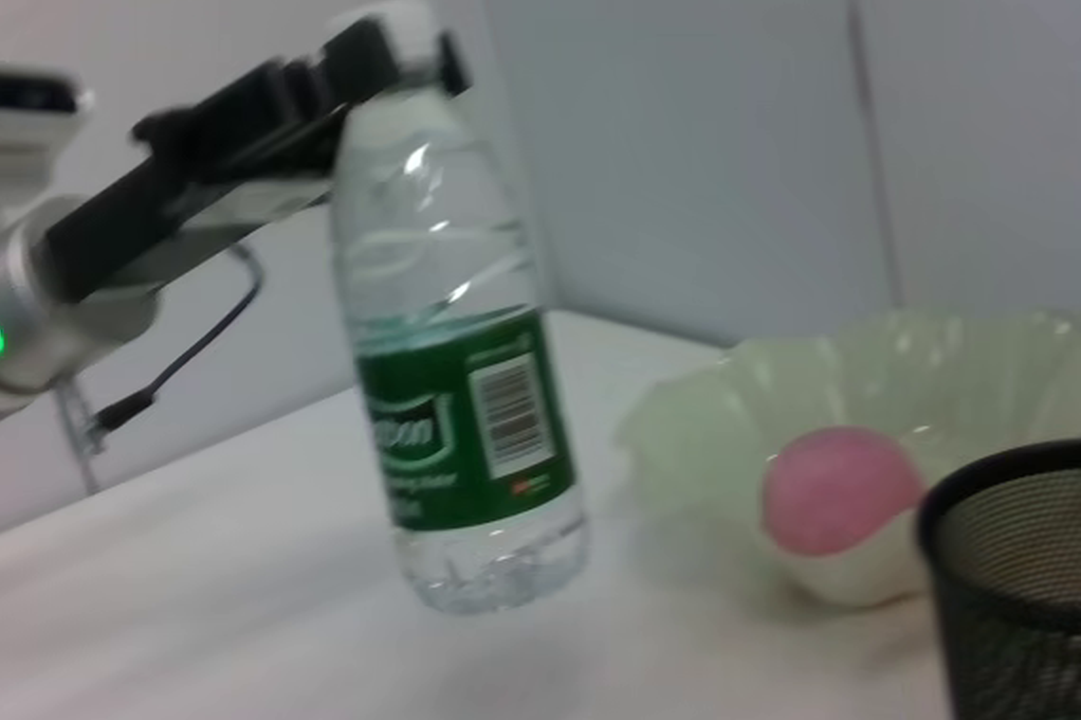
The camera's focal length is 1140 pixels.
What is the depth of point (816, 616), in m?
0.451
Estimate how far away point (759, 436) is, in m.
0.562
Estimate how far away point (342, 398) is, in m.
0.873
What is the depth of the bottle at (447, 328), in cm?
35.0
